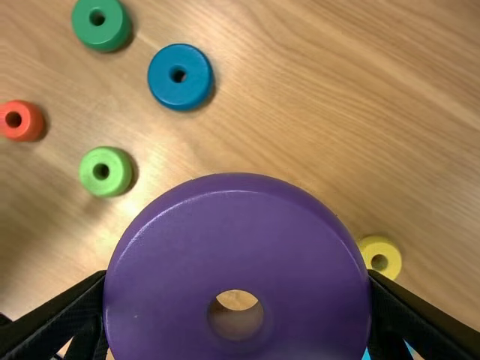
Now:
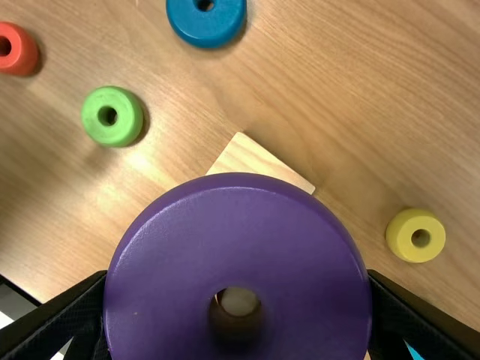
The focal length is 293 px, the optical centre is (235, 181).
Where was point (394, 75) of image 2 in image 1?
[342, 122]
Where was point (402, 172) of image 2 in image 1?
[359, 204]
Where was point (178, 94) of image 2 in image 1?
[161, 149]
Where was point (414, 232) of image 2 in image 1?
[373, 257]
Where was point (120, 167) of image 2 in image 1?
[113, 214]
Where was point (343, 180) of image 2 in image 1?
hidden
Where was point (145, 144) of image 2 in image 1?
[135, 193]
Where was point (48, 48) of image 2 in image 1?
[52, 118]
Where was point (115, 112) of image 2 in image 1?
[107, 167]
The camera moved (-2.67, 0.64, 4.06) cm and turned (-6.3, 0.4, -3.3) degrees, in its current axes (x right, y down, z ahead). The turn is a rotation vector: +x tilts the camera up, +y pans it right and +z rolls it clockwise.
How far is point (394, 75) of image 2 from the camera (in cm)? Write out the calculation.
In image 1: (342, 122)
Lens distortion: small
Without the rotation = (342, 122) rotated by (6.3, -0.4, 3.3) degrees = (347, 94)
Shift in x = 347 - 394 = -47 px
Pixels from centre = 347 - 235 = 112 px
Depth = (focal length · move right - pixels from centre · move ahead) / shift = (293 · (-2.67) - 112 · 4.06) / (-47) = (-782.31 - 454.72) / (-47) = -1237.03 / (-47) = 26.3 cm
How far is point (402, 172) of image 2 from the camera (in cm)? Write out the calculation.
In image 1: (359, 204)
Lens distortion: small
Without the rotation = (359, 204) rotated by (6.3, -0.4, 3.3) degrees = (356, 179)
Shift in x = 356 - 402 = -46 px
Pixels from centre = 356 - 235 = 121 px
Depth = (focal length · move right - pixels from centre · move ahead) / shift = (293 · (-2.67) - 121 · 4.06) / (-46) = (-782.31 - 491.26) / (-46) = -1273.57 / (-46) = 27.7 cm
